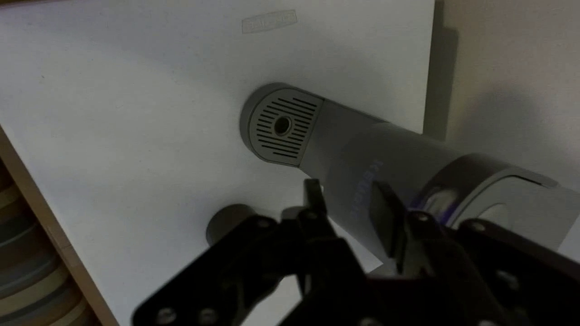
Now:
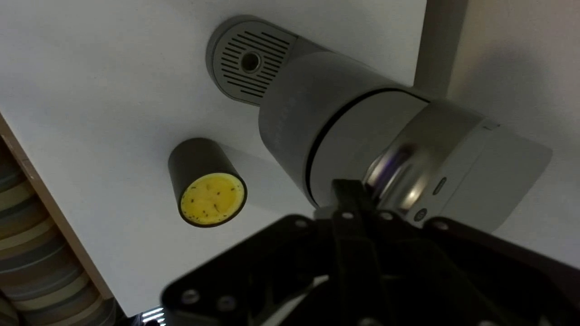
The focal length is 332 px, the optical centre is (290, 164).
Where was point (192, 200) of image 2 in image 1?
hidden
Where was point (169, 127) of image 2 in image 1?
[207, 197]
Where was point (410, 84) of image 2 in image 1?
[420, 130]
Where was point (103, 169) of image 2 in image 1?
[144, 246]
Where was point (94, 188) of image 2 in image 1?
[135, 266]
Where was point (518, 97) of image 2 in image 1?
[518, 130]
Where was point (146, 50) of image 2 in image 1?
[187, 127]
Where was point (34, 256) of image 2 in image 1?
out of view
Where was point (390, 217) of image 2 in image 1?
on the gripper
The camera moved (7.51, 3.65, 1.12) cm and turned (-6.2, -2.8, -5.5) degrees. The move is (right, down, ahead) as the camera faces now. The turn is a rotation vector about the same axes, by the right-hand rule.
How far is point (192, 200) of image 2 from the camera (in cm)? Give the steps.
Same point in image 1: hidden, so can't triangulate
Depth by eye ≈ 43.0 cm
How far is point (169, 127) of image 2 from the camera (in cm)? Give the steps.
Same point in image 1: (207, 197)
Lens distortion: small
Without the rotation = (207, 197) rotated by (6.2, 2.8, 5.5) degrees = (223, 154)
Shift in x = 223 − 169 = 54 px
Pixels from centre = 223 − 290 = -67 px
Depth = (focal length × move right − pixels from centre × move ahead) / shift = (332 × 7.51 − (-67) × 1.12) / 54 = (2493.32 − (-75.04)) / 54 = 2568.36 / 54 = 47.6 cm
